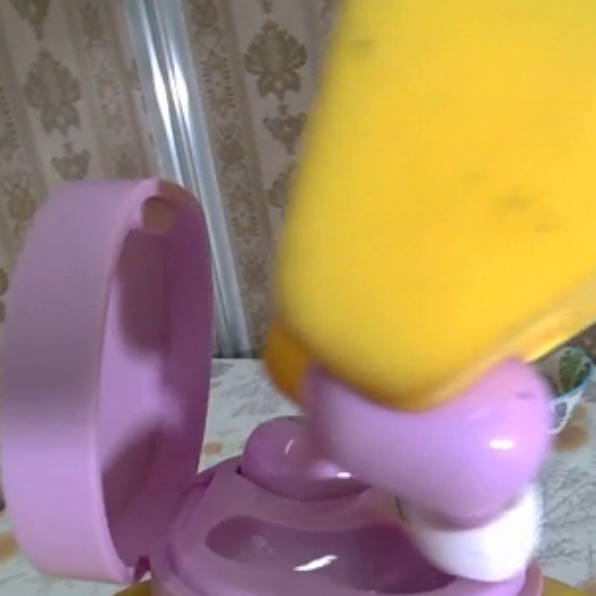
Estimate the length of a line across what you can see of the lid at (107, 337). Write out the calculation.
True span ≈ 3.6 cm
Edges: (85, 579), (122, 181)
Apparent span = √((122 − 85)² + (579 − 181)²) = 400 px
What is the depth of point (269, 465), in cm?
8.6
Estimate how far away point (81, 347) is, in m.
0.057
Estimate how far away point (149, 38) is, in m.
0.754
